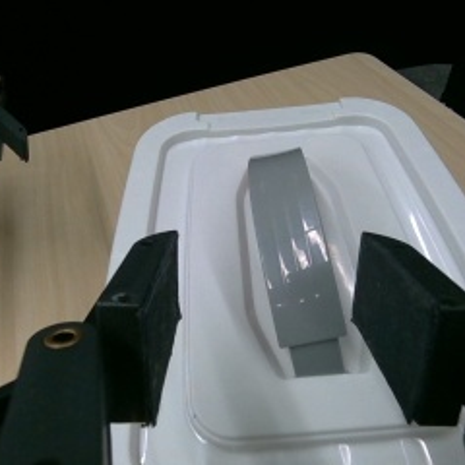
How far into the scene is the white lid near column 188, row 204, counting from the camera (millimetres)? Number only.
218
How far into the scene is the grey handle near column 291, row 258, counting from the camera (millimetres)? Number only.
157
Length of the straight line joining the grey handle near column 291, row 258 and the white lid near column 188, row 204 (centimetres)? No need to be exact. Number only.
8
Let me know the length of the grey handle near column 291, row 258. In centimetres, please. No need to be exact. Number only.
9
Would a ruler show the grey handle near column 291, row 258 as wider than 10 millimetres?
yes
